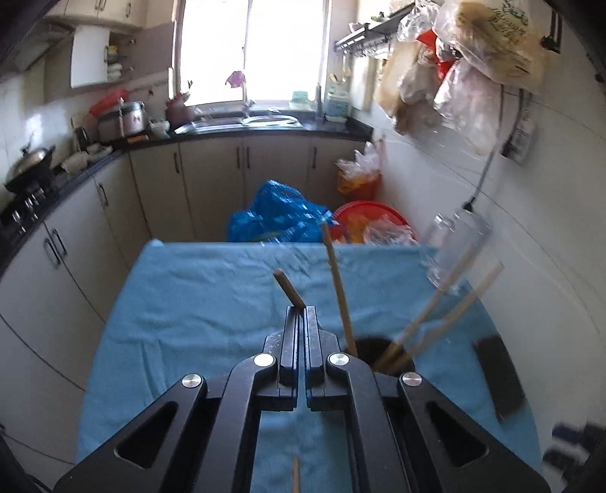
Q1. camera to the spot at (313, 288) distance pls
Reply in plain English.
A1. The photo places the spot at (313, 288) at a depth of 0.392 metres.

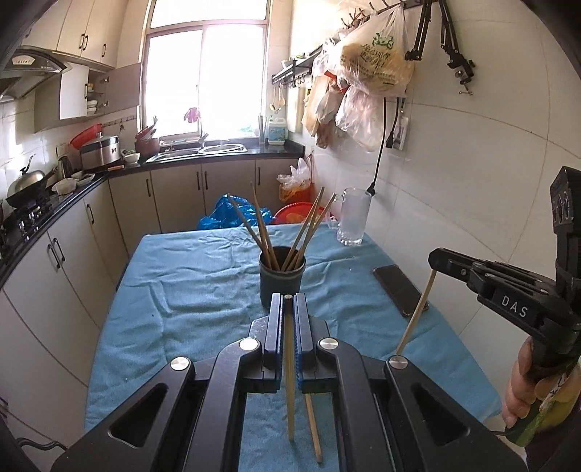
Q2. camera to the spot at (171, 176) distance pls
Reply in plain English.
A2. The photo places the spot at (171, 176) at a depth of 1.319 metres.

